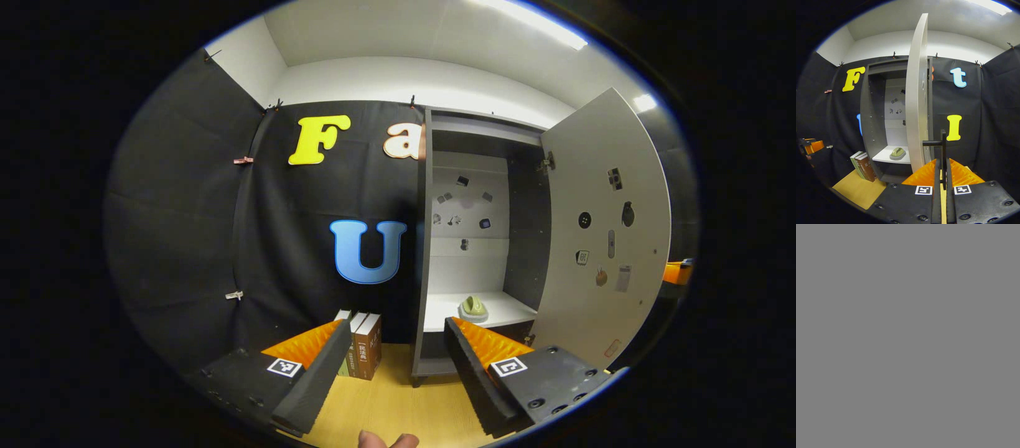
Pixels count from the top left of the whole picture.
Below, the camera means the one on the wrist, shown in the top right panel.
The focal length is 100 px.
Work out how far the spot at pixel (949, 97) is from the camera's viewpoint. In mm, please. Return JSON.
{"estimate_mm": 941}
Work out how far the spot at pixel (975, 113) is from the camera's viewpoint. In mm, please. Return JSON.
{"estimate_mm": 915}
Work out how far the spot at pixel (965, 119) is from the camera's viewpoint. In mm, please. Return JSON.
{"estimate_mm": 923}
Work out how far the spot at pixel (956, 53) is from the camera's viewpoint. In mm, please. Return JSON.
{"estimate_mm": 1017}
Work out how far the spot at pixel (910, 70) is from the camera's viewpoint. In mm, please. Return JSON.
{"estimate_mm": 126}
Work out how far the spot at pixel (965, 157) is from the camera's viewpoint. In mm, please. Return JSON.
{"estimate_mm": 913}
